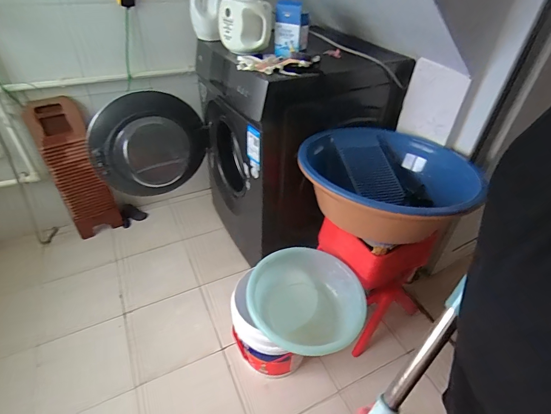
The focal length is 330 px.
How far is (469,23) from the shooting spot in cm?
81.9

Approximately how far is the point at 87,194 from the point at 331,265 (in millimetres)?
1268

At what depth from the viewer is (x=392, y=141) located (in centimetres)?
106.5

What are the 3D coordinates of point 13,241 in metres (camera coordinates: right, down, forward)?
(-1.278, 0.167, 1.604)

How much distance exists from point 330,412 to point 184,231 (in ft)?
3.506

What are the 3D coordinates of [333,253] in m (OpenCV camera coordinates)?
(0.185, 0.146, 1.039)

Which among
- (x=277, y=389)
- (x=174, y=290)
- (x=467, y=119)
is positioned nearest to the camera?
(x=467, y=119)

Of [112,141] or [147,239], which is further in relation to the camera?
[147,239]

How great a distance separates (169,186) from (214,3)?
2.465 feet

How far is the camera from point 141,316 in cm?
130.5

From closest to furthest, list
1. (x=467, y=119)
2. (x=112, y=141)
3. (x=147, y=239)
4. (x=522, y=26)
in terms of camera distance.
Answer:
1. (x=522, y=26)
2. (x=467, y=119)
3. (x=112, y=141)
4. (x=147, y=239)

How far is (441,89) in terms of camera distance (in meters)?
1.028

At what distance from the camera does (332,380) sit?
1133 mm

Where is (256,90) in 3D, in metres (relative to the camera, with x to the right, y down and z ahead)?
(-0.057, -0.351, 0.996)

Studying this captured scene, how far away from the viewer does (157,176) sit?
1.393 meters

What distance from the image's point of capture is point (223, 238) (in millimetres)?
1677

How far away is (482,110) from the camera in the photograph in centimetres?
95.5

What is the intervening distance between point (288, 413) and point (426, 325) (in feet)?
2.016

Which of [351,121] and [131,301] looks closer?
[351,121]

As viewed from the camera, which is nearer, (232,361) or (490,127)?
(490,127)

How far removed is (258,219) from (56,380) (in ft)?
3.091

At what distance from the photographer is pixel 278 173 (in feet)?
3.842

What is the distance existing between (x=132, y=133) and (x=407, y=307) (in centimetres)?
131.8
